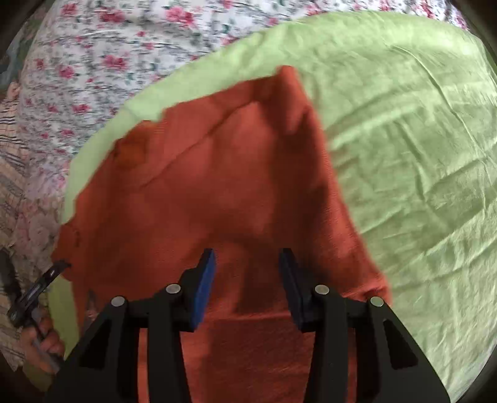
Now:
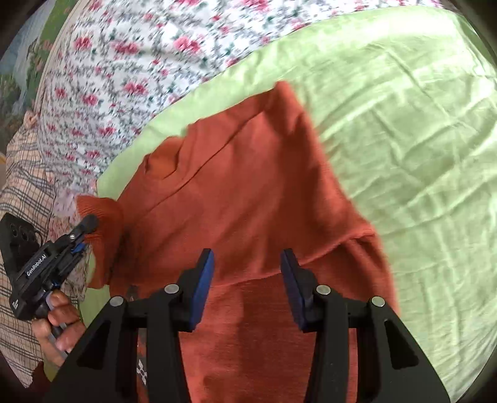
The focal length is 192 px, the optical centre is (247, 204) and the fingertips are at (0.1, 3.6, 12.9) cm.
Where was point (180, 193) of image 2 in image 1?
[146, 190]
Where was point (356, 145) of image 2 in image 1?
[373, 163]
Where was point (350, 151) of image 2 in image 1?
[366, 170]
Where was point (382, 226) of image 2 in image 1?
[394, 276]
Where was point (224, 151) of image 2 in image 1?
[202, 144]
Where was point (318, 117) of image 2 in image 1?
[328, 118]
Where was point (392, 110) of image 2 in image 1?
[419, 127]
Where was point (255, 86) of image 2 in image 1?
[251, 70]
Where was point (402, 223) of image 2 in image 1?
[418, 276]
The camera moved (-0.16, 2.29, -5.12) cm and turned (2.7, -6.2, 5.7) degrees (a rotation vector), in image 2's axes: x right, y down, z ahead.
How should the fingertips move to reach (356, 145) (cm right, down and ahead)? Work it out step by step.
Match in image 1: (373, 163)
Lens distortion: significant, but it mostly cancels in the depth
Without the rotation = (373, 163) rotated by (-2.7, 6.2, -5.7) degrees = (399, 155)
Parallax in x = 399 − 356 = 43 px
Pixels from centre = 399 − 247 = 152 px
Depth = (focal length × move right − pixels from centre × move ahead) / parallax = (192 × (-0.16) − 152 × (-5.12)) / 43 = (-30.72 − (-778.24)) / 43 = 747.52 / 43 = 17.4 cm
Right of the camera ≈ 11.6 cm
Down from the camera ≈ -6.4 cm
From the fingertips = (right, down, depth) − fingertips = (11.6, -6.4, 17.4) − (0.1, 3.6, 12.9) = (11.5, -10.0, 4.5) cm
Would the fingertips close on that exact spot? no
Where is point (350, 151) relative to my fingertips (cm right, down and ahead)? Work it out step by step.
Match in image 1: (366, 170)
Lens distortion: significant, but it mostly cancels in the depth
Without the rotation = (366, 170) rotated by (-2.7, 6.2, -5.7) degrees = (392, 164)
Parallax in x = 392 − 350 = 42 px
Pixels from centre = 392 − 247 = 145 px
Depth = (focal length × move right − pixels from centre × move ahead) / parallax = (192 × (-0.16) − 145 × (-5.12)) / 42 = (-30.72 − (-742.4)) / 42 = 711.68 / 42 = 16.9 cm
Right of the camera ≈ 10.5 cm
Down from the camera ≈ -5.4 cm
From the fingertips = (right, down, depth) − fingertips = (10.5, -5.4, 16.9) − (0.1, 3.6, 12.9) = (10.4, -9.0, 4.0) cm
Would the fingertips close on that exact spot? no
